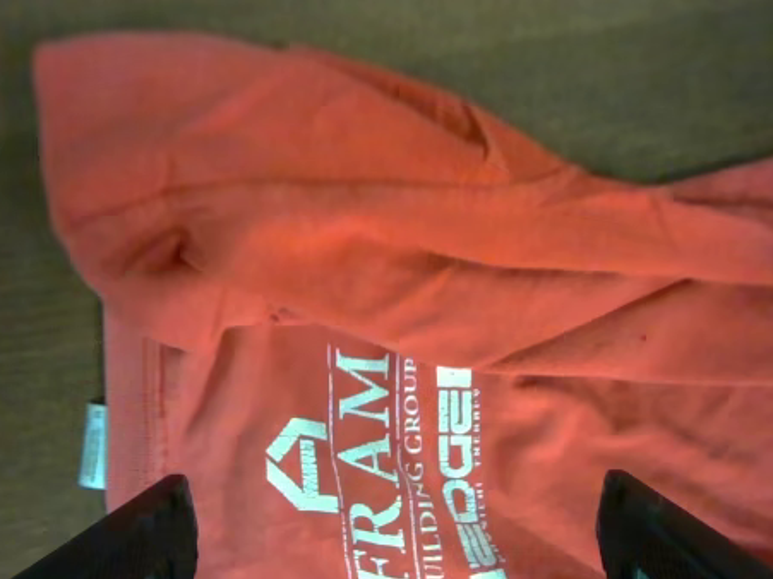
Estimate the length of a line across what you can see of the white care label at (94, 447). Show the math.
Actual span ≈ 3.4 cm
Opposite edges: (92, 487), (98, 405)
Apparent span = √((98 − 92)² + (487 − 405)²) = 82 px
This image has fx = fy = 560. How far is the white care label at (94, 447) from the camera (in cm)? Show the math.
Depth = focal length × actual span / apparent span = 560 × 3.4 / 82 = 23.2 cm
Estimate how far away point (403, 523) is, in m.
0.23
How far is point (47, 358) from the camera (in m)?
0.23
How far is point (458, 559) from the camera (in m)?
0.23
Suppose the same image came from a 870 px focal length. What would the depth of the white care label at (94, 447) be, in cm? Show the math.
Depth = focal length × actual span / apparent span = 870 × 3.4 / 82 = 36.1 cm
